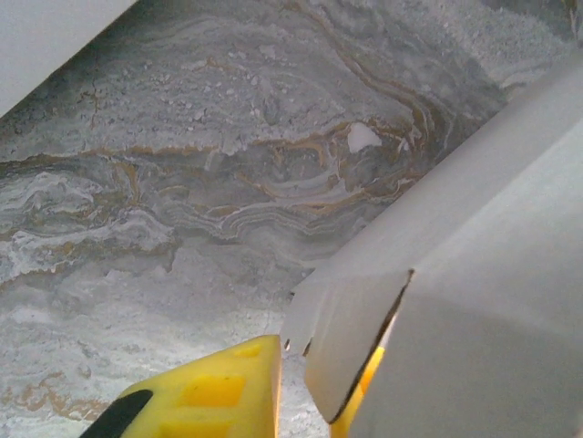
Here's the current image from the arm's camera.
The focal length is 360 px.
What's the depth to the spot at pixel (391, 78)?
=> about 8.9 inches
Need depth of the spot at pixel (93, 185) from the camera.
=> about 7.3 inches
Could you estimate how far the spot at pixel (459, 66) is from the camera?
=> about 9.3 inches
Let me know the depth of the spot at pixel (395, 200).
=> about 8.6 inches
